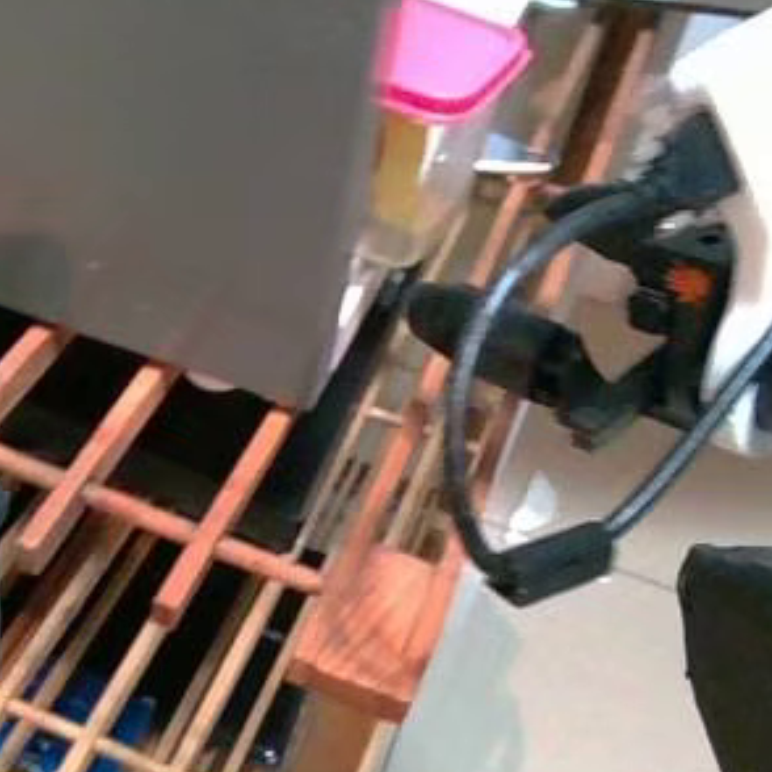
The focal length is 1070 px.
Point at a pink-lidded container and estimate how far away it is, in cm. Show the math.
Position in the image: (452, 61)
Edge pixels: (388, 266), (469, 17)
Apparent size = sqrt((469 - 388)**2 + (266 - 17)**2) = 262 px
Real size ~ 8.6 cm
Depth = focal length * real size / apparent size = 1070 * 8.6 / 262 = 35.1 cm
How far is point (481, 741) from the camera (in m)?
1.004
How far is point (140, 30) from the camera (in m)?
0.307
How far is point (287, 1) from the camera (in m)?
0.284
